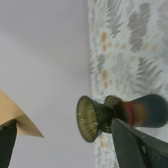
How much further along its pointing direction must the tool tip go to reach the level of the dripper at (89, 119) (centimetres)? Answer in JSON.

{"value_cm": 15.0}

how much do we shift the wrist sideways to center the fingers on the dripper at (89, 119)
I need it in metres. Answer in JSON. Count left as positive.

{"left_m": -0.062}

